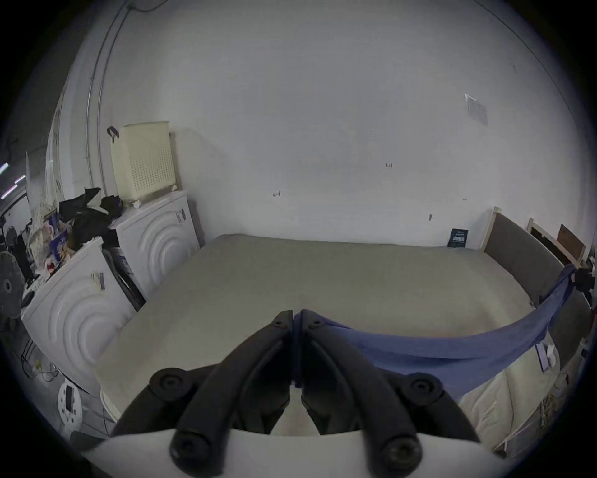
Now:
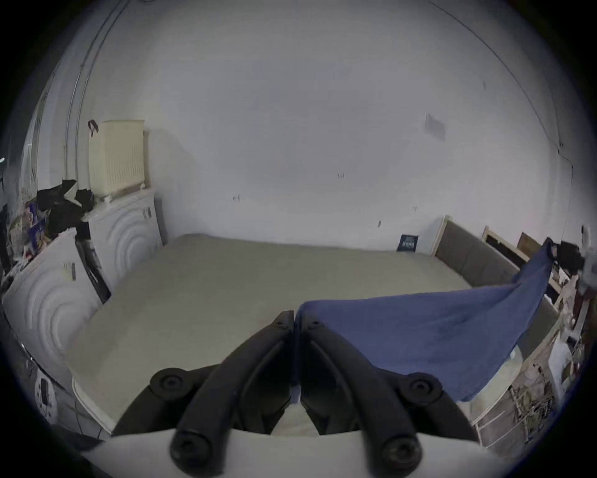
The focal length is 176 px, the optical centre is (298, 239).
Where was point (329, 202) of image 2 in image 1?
[377, 195]
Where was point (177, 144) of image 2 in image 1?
[207, 143]
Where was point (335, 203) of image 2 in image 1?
[384, 196]
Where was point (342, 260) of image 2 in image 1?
[393, 259]
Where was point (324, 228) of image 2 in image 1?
[372, 224]
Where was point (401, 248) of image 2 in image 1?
[451, 243]
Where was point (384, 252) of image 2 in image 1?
[433, 248]
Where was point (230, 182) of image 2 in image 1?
[269, 178]
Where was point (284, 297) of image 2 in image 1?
[336, 304]
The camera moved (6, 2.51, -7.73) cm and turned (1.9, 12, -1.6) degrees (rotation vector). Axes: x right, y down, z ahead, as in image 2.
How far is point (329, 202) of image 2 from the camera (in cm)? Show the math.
Same point in image 1: (377, 195)
Lens distortion: too large to triangulate
Depth by eye ~ 108.1 cm
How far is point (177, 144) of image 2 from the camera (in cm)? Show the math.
Same point in image 1: (207, 143)
Lens distortion: too large to triangulate
Depth by eye ~ 88.0 cm
